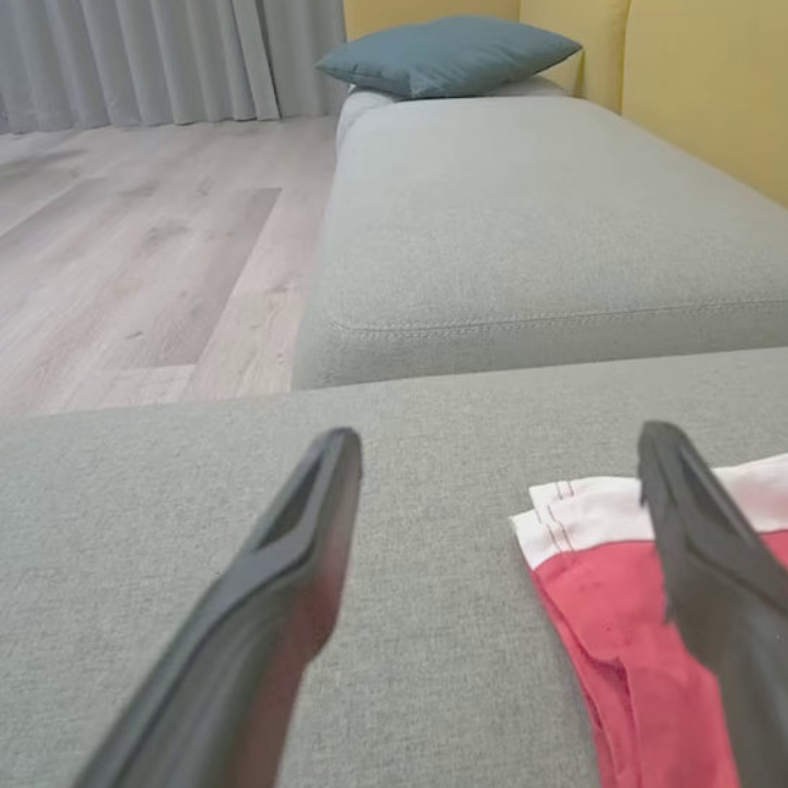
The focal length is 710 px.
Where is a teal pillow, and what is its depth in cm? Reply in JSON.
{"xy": [455, 57], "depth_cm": 156.1}
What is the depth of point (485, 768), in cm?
20.8
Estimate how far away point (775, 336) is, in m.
0.62
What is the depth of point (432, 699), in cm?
22.8
